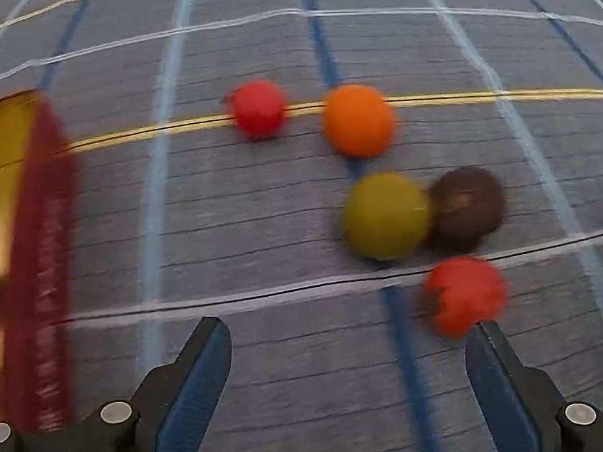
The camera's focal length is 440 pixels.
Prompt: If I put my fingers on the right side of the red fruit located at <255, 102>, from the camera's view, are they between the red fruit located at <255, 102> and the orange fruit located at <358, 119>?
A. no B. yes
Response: B

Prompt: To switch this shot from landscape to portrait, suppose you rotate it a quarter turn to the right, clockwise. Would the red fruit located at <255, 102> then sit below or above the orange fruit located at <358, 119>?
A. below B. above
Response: B

